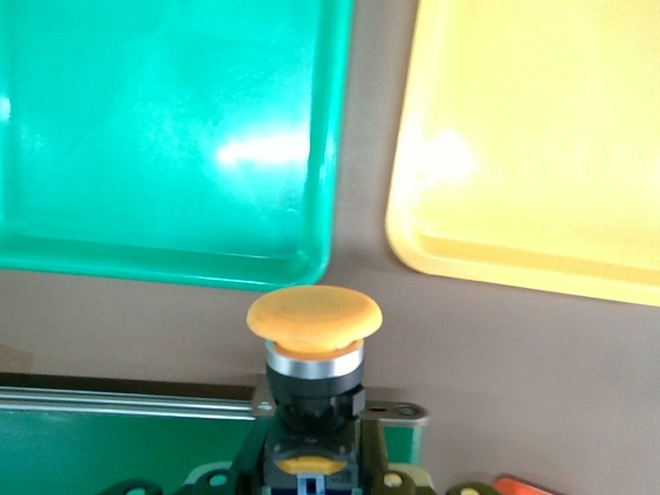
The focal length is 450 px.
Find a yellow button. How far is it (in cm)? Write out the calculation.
Location: (314, 321)
Opposite edges: (247, 321), (380, 321)
Apparent size = 380 − 247 = 133 px
Actual size ≈ 4.1 cm
Distance from the camera = focal length × actual size ÷ apparent size = 450 × 4.1 ÷ 133 = 13.9 cm
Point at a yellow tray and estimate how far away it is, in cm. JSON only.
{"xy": [558, 149], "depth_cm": 32.9}
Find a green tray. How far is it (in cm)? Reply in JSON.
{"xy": [155, 139], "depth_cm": 31.6}
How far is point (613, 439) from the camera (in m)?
0.38
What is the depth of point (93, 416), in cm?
27.7
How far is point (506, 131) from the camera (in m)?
0.33
